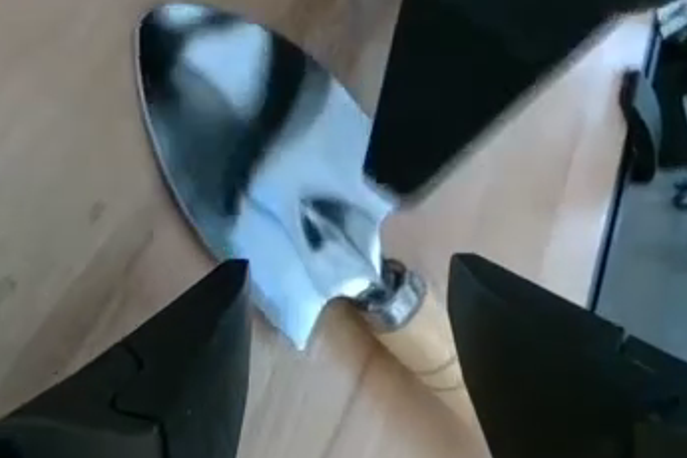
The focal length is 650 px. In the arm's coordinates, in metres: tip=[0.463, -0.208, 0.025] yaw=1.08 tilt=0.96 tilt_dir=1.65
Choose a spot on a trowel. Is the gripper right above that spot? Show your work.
Trowel: at (261, 218)
Going straight down, the gripper lands at: (275, 274)
Gap right in the image ≈ -0.003 m
Gap up in the image ≈ 0.011 m
Image right, in the arm's axes = (cos(yaw), sin(yaw)) = (cos(1.08), sin(1.08)) = (0.471, 0.882)
Image up, in the arm's axes = (-sin(yaw), cos(yaw)) = (-0.882, 0.471)
Move = gap right × image right + gap up × image up = -0.003 × (0.471, 0.882) + 0.011 × (-0.882, 0.471) = (-0.011, 0.003) m
Goal = tip + move = (0.463, -0.208) + (-0.011, 0.003) = (0.452, -0.205) m
Distance to move = √((-0.011)² + 0.003²) = 0.011 m
Lined up (within 0.02 m)? 0.011 < 0.02, so yes
